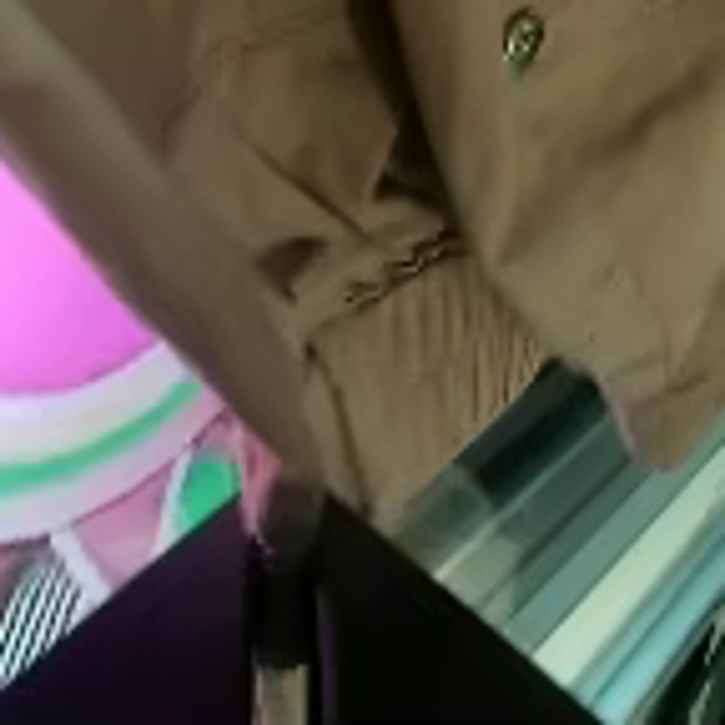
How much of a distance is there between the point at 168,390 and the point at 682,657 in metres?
0.319

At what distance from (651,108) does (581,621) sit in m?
0.256

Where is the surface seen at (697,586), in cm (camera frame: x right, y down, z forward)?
(13.1, 8.8, 49.2)

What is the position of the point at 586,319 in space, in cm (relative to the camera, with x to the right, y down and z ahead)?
(3.7, -0.7, 20.7)

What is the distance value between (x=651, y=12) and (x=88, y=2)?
9.7cm

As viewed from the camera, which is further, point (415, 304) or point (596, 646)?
point (596, 646)

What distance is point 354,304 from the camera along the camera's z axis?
0.631 ft

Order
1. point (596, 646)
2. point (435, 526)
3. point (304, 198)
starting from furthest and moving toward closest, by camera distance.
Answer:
point (596, 646), point (435, 526), point (304, 198)

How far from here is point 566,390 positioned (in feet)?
1.178

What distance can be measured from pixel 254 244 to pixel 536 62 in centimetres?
5.2

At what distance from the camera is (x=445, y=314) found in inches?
8.01

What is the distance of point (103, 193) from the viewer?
16.6 cm

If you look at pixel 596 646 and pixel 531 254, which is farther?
pixel 596 646

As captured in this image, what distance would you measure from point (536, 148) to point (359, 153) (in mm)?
31

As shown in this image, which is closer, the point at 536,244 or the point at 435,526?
the point at 536,244

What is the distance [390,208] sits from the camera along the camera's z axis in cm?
18.5

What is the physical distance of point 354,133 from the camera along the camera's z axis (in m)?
0.174

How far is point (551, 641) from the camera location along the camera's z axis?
1.328 ft

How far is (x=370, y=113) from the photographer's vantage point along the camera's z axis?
0.174 meters

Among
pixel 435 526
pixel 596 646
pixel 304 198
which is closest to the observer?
pixel 304 198

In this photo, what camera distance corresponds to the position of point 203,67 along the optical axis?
158 mm

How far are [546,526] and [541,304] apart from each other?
19.1cm

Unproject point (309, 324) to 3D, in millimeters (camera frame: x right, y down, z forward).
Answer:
(-8, -6, 189)
